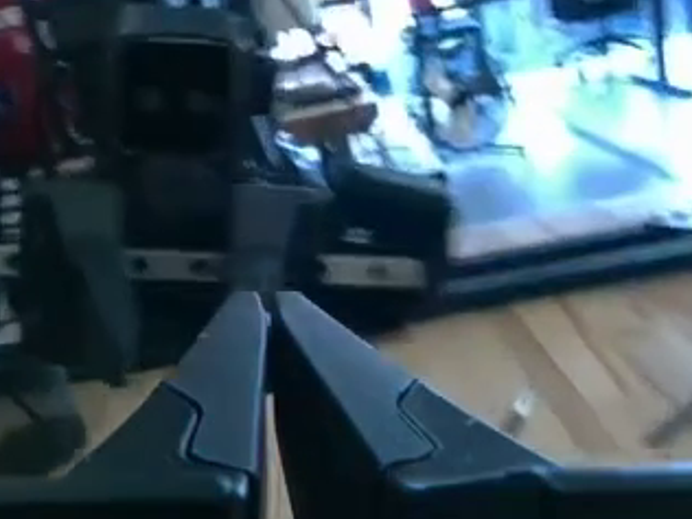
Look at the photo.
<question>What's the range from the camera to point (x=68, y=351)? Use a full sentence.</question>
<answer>Looking through the camera, point (x=68, y=351) is about 20 centimeters away.</answer>
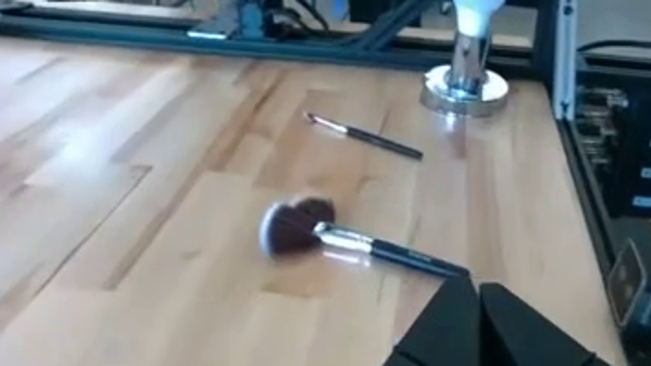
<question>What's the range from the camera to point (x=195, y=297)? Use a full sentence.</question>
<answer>Looking through the camera, point (x=195, y=297) is about 38 centimeters away.</answer>
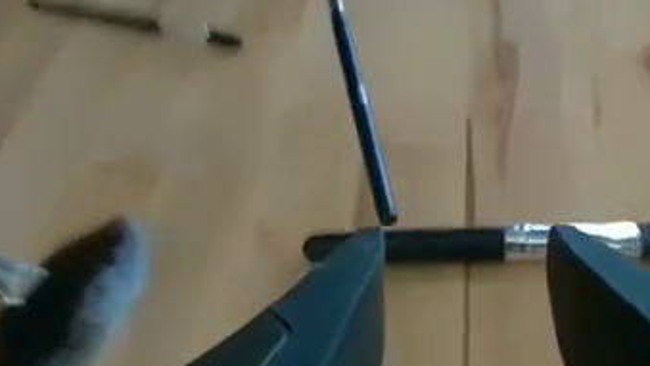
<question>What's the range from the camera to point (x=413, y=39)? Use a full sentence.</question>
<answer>Looking through the camera, point (x=413, y=39) is about 31 centimeters away.</answer>
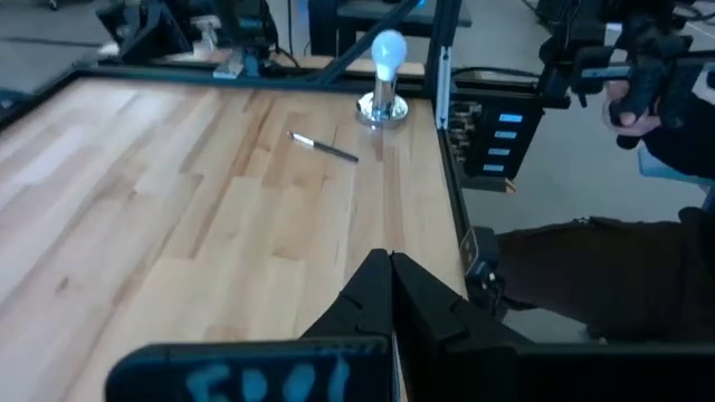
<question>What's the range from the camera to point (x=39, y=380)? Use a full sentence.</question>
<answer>Looking through the camera, point (x=39, y=380) is about 32 centimeters away.</answer>
